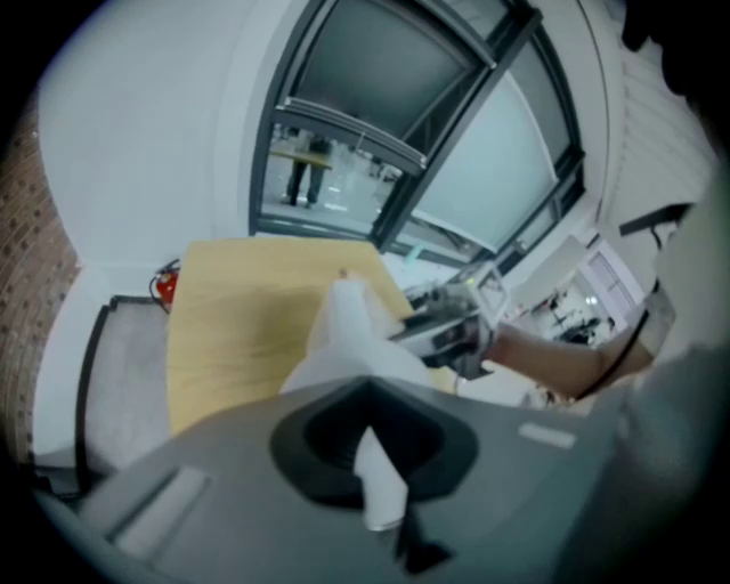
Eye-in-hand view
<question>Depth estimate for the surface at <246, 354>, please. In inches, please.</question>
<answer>10.7in.</answer>
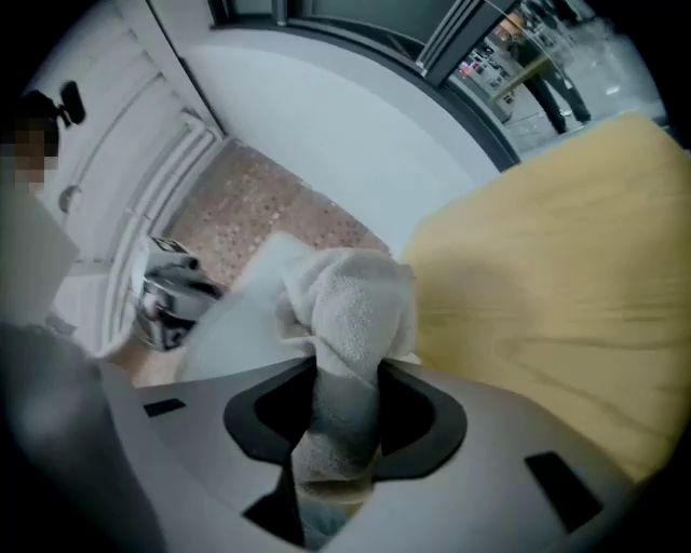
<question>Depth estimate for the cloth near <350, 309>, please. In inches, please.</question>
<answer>3.9in.</answer>
